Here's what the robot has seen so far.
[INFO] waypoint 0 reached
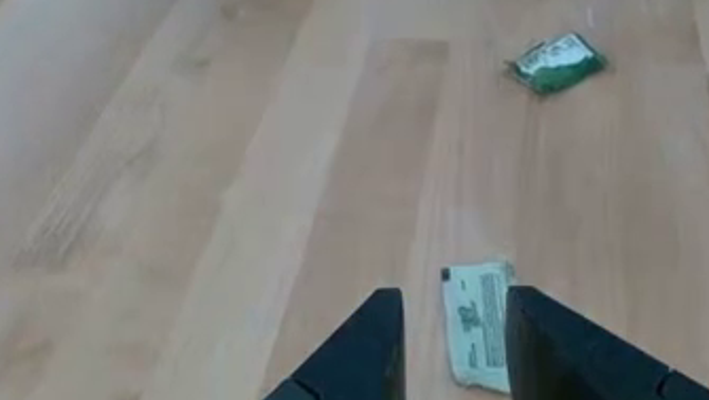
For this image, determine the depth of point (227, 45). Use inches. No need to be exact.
17 inches
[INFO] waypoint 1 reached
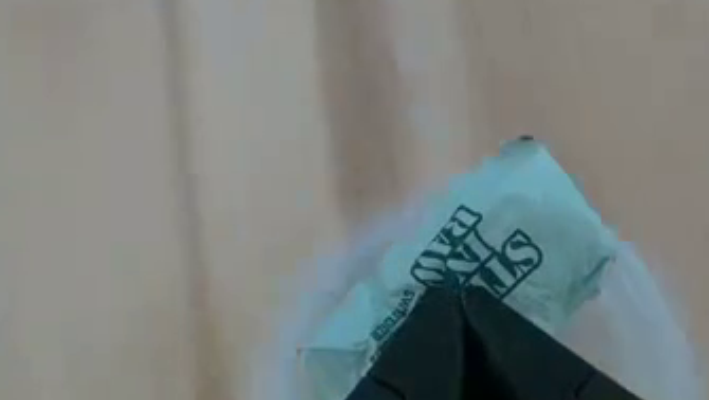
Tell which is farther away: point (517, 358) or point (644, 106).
point (644, 106)
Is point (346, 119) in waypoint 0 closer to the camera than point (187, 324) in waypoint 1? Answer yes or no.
no
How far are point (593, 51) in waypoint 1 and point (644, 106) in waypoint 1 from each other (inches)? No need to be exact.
1 inch
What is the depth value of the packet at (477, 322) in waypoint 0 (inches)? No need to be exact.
11 inches
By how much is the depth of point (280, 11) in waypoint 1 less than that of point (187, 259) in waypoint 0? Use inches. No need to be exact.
4 inches
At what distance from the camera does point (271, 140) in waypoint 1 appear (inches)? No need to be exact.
8 inches
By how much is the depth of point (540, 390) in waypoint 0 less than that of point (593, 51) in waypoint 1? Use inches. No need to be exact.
5 inches
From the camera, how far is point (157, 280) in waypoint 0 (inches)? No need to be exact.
12 inches
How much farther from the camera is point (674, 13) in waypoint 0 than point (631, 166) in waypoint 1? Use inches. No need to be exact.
7 inches
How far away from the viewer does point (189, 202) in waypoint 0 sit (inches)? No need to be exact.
13 inches
